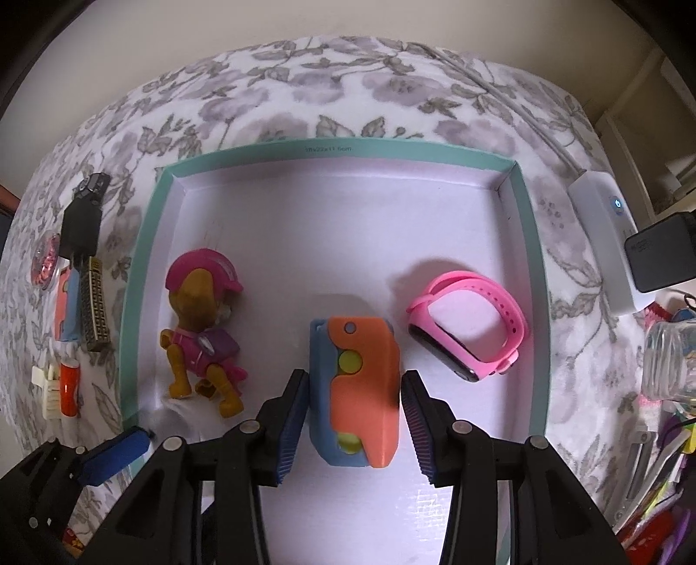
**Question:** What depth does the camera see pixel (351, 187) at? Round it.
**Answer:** ~15 cm.

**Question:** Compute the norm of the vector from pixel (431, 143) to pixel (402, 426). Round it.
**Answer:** ~16 cm.

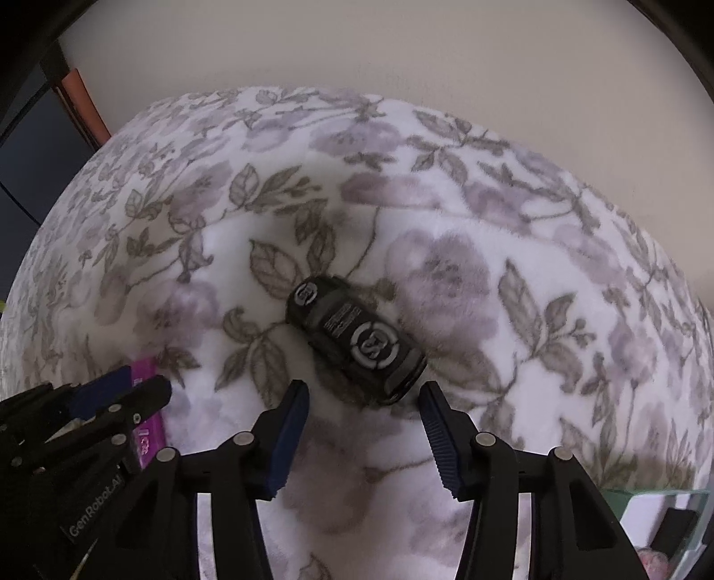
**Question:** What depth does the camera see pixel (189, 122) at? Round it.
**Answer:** ~25 cm.

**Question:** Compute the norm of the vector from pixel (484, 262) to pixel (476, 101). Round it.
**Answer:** ~19 cm.

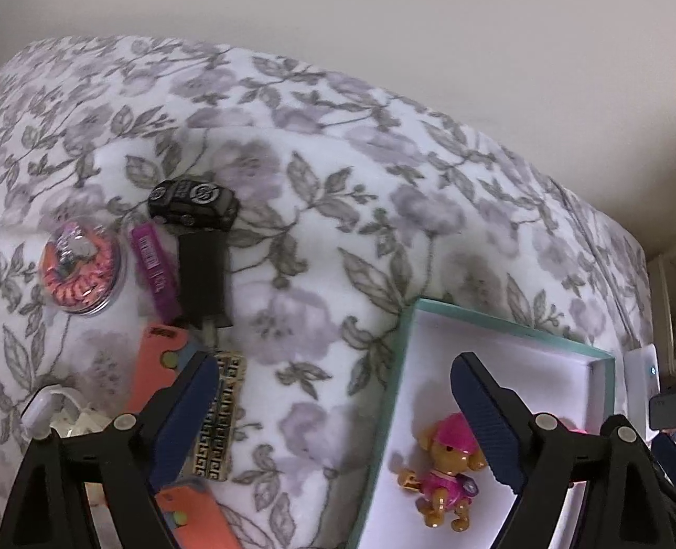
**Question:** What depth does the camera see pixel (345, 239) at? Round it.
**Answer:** ~24 cm.

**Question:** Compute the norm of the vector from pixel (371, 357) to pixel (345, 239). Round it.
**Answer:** ~9 cm.

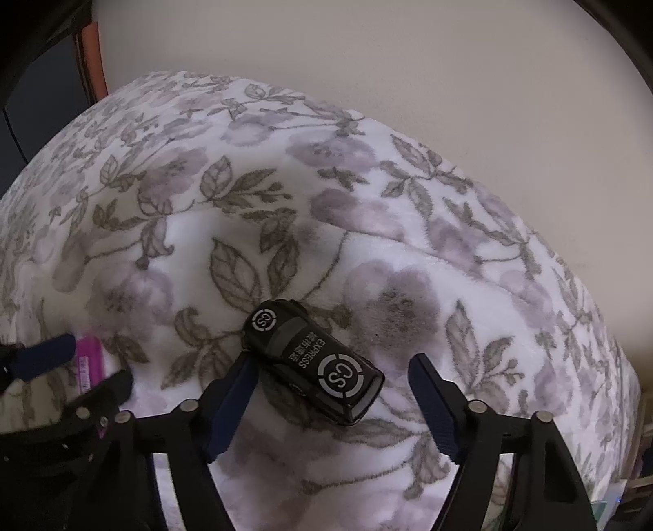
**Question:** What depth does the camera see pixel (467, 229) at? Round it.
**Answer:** ~18 cm.

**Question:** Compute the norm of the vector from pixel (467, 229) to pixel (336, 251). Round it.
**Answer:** ~12 cm.

